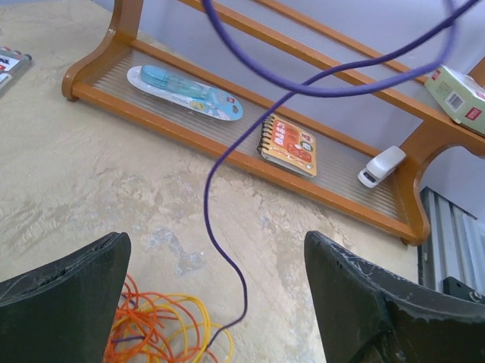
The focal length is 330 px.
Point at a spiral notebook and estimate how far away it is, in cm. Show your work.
Pixel: (286, 147)
Edge pixels: (261, 133), (315, 156)
Span in pixels = √((315 − 261)² + (156 − 133)²) = 59 px
True span ≈ 8.5 cm
Distance = focal length × true span / span in pixels = 330 × 8.5 / 59 = 47.5 cm
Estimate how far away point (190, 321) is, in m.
0.267
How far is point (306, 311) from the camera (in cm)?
31.6
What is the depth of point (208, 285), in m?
0.296
